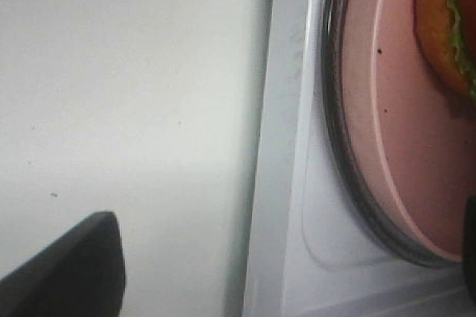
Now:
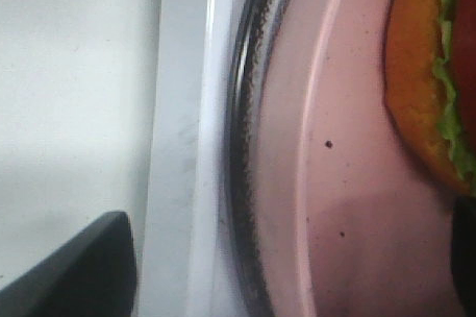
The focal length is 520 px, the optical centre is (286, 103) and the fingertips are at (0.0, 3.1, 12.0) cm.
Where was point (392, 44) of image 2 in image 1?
out of view
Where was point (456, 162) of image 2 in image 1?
[460, 63]
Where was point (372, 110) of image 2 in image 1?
[406, 35]
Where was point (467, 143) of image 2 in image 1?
[467, 54]
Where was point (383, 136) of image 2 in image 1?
[412, 52]
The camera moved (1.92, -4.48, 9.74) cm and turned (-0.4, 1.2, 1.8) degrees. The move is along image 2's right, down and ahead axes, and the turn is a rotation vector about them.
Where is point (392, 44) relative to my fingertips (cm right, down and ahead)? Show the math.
Match in image 1: out of view, so can't triangulate
Depth ≈ 18.2 cm
Right of the camera = (x - centre x) * depth / focal length = (392 - 286) * 18.2 / 520 = 3.7 cm
Down from the camera = (y - centre y) * depth / focal length = (44 - 103) * 18.2 / 520 = -2.1 cm
Offset = (right, down, depth) - fingertips = (3.7, -2.1, 18.2) - (0.0, 3.1, 12.0) = (3.7, -5.2, 6.2) cm
Is that point where the fingertips would close? no
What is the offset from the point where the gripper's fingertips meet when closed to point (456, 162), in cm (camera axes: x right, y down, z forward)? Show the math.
Match in image 1: (460, 63)
Lens distortion: small
Corrected for the turn = (460, 63) rotated by (0.4, -1.2, -1.8) degrees = (447, 54)
Shift in y = 54 - 162 = -108 px
Pixels from centre = 54 - 103 = -49 px
Depth = (focal length * move down - pixels from centre * move ahead) / shift = (520 * (-4.48) - (-49) * 9.74) / (-108) = (-2329.6 - (-477.26)) / (-108) = -1852.34 / (-108) = 17.2 cm
Right of the camera = (x - centre x) * depth / focal length = (456 - 286) * 17.2 / 520 = 5.6 cm
Down from the camera = (y - centre y) * depth / focal length = (162 - 103) * 17.2 / 520 = 2.0 cm
Offset = (right, down, depth) - fingertips = (5.6, 2.0, 17.2) - (0.0, 3.1, 12.0) = (5.6, -1.1, 5.2) cm
Is that point where the fingertips would close? no
